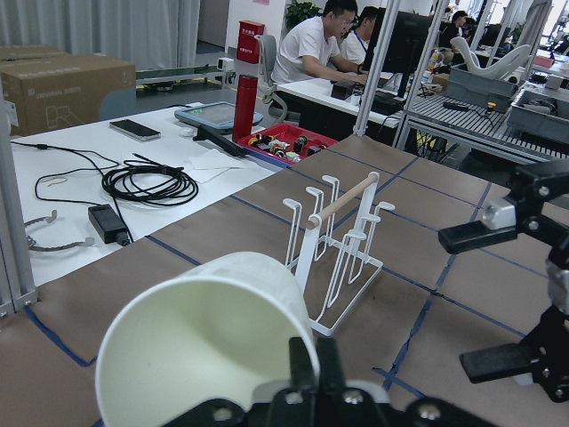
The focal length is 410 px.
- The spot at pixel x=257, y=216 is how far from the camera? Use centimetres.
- Roughly 87.8 cm.
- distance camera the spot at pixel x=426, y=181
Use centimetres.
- Estimated at 121.5 cm.
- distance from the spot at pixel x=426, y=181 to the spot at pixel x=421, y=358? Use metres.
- Best guess: 0.712 m.
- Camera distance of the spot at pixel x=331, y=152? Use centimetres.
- About 129.1 cm from the camera.
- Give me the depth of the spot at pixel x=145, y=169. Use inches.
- The depth is 43.8 in.
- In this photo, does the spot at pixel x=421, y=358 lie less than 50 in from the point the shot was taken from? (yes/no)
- yes
